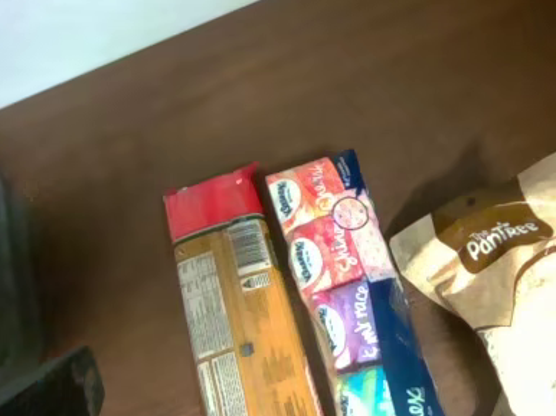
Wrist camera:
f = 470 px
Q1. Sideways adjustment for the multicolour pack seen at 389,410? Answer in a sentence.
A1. Measured sideways from the fingers, the position of the multicolour pack seen at 389,410 is 3.4 cm right.

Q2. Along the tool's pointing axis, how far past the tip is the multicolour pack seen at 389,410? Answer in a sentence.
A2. The approach depth from the fingertips to the multicolour pack seen at 389,410 is about 13.2 cm.

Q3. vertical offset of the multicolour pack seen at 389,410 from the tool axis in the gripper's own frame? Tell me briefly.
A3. You'd move 16.3 cm down.

